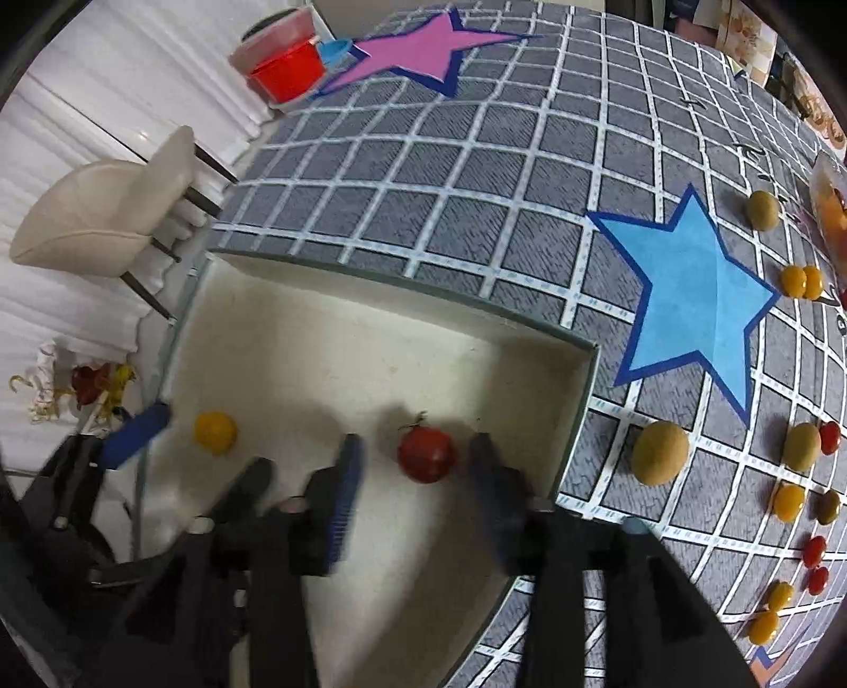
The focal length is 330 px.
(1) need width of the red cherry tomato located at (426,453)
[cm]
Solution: 2.3 cm
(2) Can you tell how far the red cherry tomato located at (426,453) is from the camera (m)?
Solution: 0.115 m
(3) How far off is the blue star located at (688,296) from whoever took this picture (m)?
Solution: 0.114 m
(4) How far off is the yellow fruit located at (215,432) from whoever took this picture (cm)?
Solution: 14.8 cm
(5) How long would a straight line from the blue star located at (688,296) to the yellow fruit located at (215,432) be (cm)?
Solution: 25.1 cm
